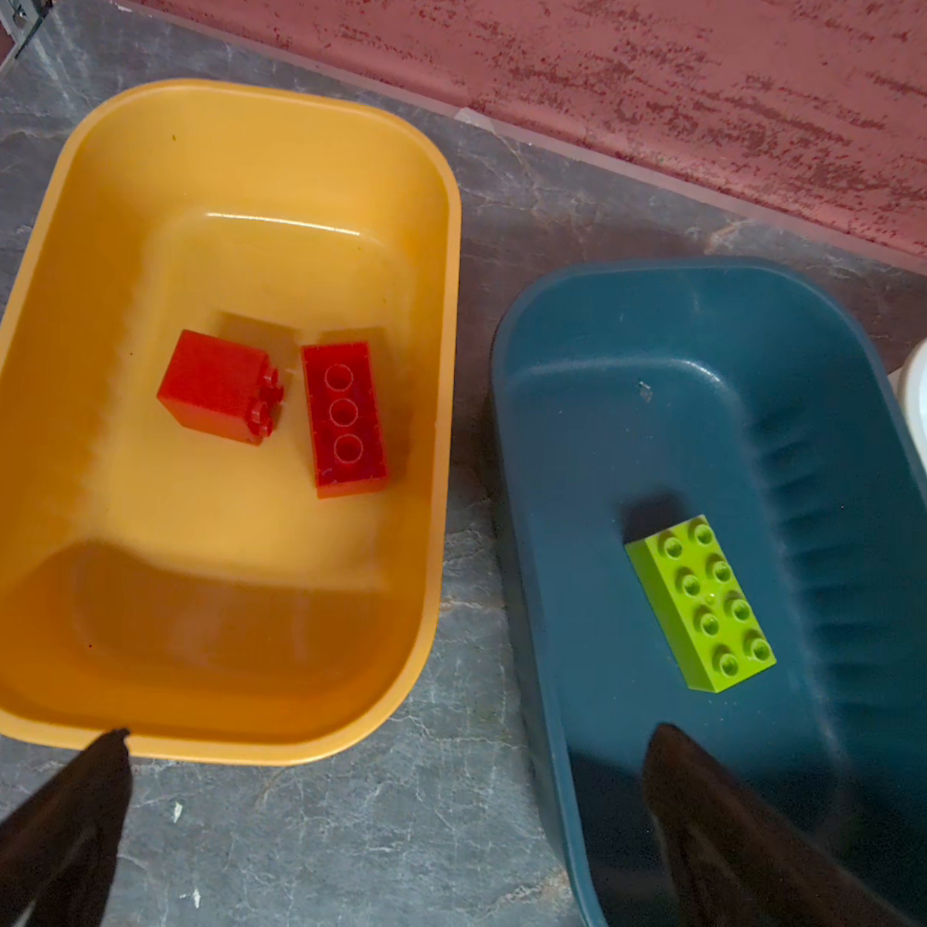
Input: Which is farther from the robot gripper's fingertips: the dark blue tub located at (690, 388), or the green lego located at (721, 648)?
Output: dark blue tub
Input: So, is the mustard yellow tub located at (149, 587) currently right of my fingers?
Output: No.
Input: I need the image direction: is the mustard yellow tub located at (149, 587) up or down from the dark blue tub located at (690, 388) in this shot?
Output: down
